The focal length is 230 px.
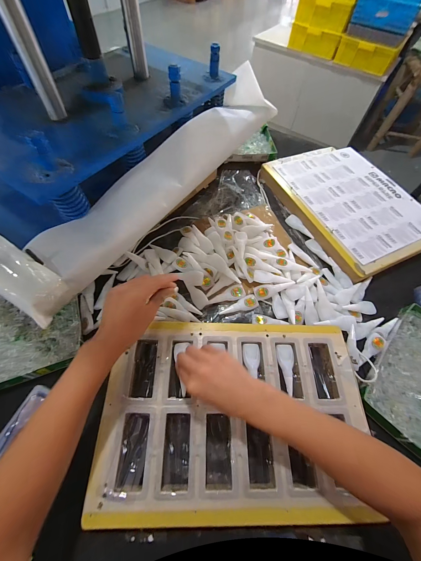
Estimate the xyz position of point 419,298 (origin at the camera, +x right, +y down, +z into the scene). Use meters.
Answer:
(0.468, 0.040, 0.526)

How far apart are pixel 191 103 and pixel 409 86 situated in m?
2.48

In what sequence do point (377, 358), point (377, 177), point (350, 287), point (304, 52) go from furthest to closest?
point (304, 52) → point (377, 177) → point (350, 287) → point (377, 358)

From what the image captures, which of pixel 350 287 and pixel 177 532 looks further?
pixel 350 287

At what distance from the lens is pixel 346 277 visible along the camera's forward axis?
1.770 feet

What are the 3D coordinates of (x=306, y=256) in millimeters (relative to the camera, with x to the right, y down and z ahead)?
(229, -57, 559)

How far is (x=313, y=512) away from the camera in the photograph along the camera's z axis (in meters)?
0.32

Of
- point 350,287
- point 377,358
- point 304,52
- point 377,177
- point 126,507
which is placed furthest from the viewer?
point 304,52

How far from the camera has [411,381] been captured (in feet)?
1.45

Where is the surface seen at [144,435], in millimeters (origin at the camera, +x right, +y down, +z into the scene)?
(-98, 231, 349)

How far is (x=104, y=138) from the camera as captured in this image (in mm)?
377

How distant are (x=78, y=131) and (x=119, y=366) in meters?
0.39

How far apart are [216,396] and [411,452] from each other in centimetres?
36.0

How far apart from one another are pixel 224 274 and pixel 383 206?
49.0cm

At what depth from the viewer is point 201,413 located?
14.49 inches

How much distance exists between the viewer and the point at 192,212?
618 millimetres

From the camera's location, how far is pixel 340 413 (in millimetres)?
383

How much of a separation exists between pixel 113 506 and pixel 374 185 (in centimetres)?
90.0

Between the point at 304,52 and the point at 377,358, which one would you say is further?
the point at 304,52

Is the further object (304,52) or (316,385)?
(304,52)

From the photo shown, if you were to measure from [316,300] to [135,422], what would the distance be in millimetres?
403

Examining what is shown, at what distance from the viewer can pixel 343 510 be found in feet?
1.04

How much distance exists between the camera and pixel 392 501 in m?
0.25
